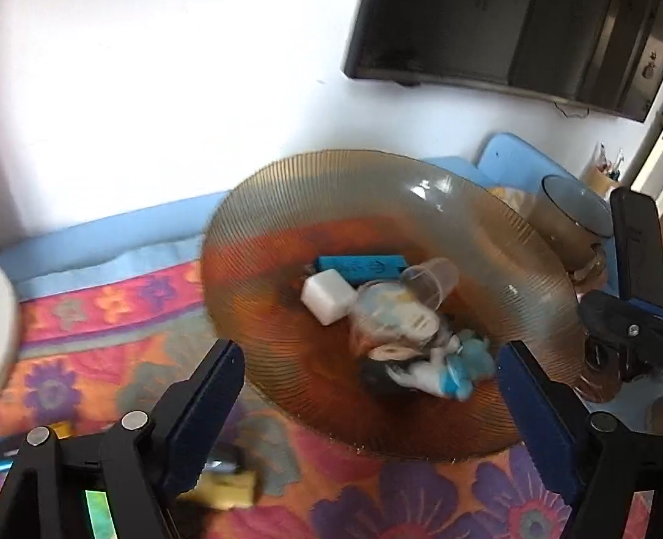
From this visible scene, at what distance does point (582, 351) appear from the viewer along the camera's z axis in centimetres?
20.0

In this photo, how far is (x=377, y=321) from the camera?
9.62 inches

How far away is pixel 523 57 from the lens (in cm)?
30.4

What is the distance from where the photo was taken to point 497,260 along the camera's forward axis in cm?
31.3

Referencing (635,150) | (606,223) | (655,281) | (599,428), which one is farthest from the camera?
(635,150)

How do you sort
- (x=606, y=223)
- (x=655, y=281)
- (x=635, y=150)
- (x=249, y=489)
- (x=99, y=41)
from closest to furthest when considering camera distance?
1. (x=249, y=489)
2. (x=99, y=41)
3. (x=655, y=281)
4. (x=606, y=223)
5. (x=635, y=150)

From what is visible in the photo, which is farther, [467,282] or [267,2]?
[467,282]

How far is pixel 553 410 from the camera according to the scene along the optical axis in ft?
0.241

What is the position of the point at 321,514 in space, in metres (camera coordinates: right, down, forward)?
(-0.009, 0.139, 0.181)

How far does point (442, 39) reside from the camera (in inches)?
9.77

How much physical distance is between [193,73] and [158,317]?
0.199 meters

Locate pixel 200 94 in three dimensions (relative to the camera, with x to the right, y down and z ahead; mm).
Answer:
(-118, -150, 289)

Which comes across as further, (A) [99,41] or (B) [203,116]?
(B) [203,116]

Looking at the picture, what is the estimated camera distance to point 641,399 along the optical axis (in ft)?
0.868

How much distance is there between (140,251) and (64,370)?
0.116 meters

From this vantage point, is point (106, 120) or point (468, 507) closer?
point (468, 507)

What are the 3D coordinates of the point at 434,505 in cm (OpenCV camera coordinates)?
(5.9, 14.5, 19.1)

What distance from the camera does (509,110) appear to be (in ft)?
1.706

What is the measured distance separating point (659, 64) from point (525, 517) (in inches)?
36.11

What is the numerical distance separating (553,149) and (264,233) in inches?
28.96

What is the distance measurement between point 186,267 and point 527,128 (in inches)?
24.40

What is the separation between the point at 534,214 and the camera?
35.4 centimetres

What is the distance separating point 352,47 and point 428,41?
6.5 cm
